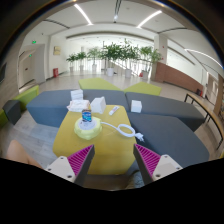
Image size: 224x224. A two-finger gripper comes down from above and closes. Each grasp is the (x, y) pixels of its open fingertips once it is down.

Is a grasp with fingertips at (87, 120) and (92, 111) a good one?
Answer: Yes

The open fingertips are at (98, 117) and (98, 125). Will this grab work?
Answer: No

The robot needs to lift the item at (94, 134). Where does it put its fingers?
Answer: [[78, 116], [94, 116]]

